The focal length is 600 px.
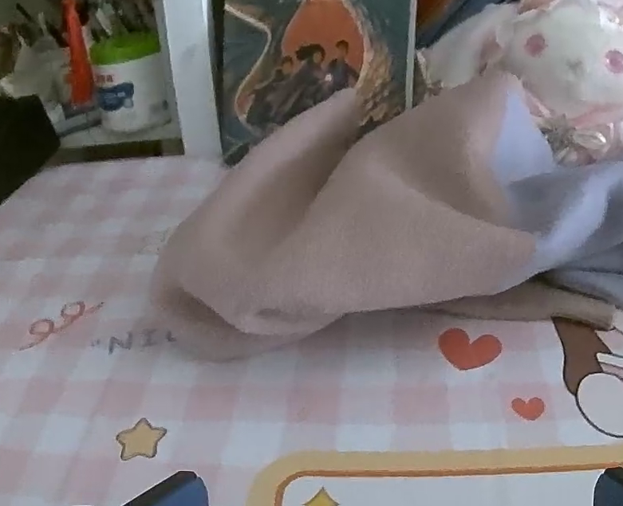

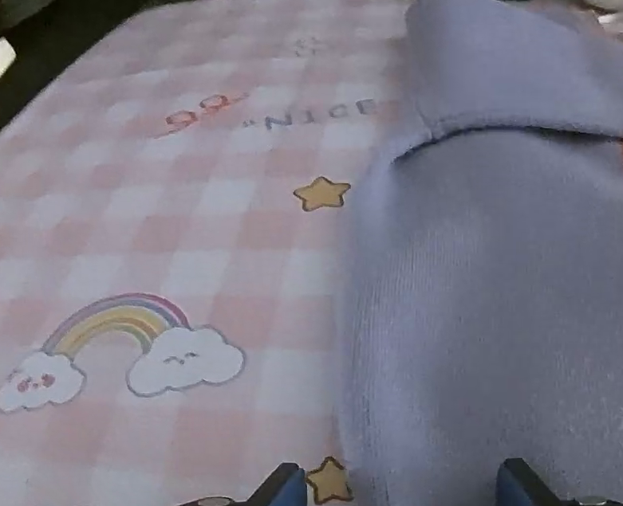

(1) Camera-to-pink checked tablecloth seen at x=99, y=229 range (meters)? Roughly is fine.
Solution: approx. 0.28 m
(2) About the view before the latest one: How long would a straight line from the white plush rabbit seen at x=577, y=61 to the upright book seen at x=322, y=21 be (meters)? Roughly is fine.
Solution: approx. 0.20 m
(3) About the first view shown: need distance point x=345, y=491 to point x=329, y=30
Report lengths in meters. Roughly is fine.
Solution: approx. 0.36 m
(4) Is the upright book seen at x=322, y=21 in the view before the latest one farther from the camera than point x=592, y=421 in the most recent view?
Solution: yes
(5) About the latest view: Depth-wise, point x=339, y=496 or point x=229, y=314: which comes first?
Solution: point x=339, y=496
